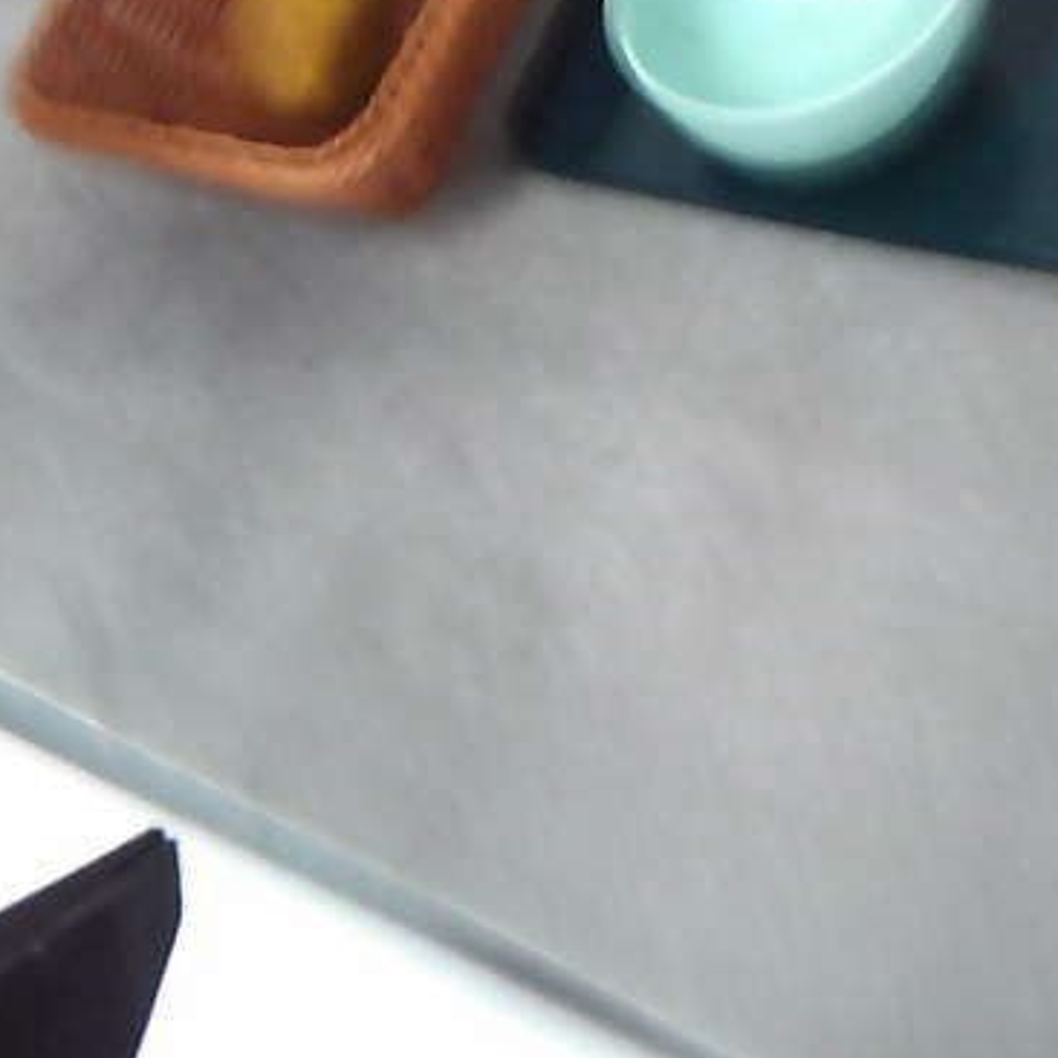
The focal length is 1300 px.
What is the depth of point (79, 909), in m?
0.105
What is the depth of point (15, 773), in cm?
47.2
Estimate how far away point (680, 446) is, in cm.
43.1
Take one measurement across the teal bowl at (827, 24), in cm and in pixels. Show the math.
True size ~ 12.0 cm
Endpoints: (602, 24), (984, 24)
Apparent size = 984 - 602 = 382 px
